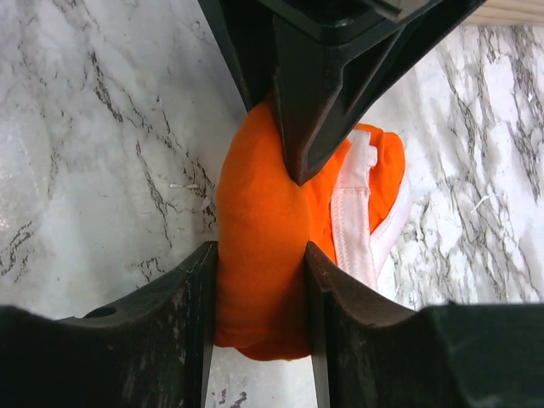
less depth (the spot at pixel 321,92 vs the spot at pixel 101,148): spot at pixel 321,92
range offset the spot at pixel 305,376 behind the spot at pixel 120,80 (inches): 1.2
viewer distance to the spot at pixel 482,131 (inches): 9.9
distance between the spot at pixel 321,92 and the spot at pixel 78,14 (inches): 4.7
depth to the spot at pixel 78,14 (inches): 5.4
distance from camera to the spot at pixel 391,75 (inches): 4.6
